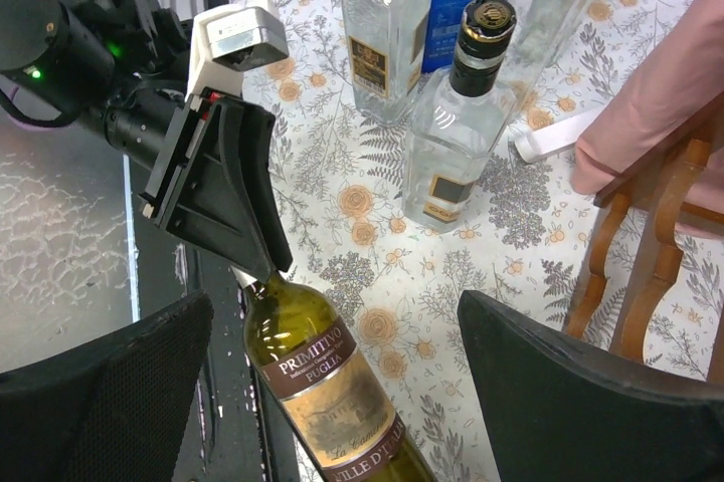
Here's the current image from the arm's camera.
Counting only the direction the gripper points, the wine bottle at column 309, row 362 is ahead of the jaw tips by 4.6 centimeters.
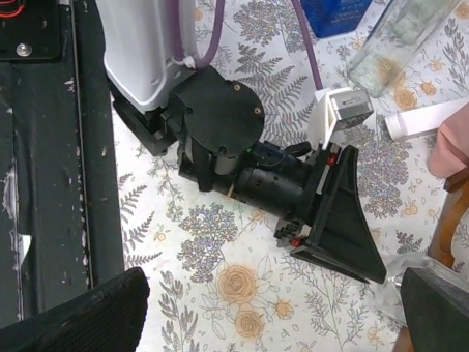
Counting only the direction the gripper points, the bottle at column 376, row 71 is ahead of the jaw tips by 38.5 centimeters.
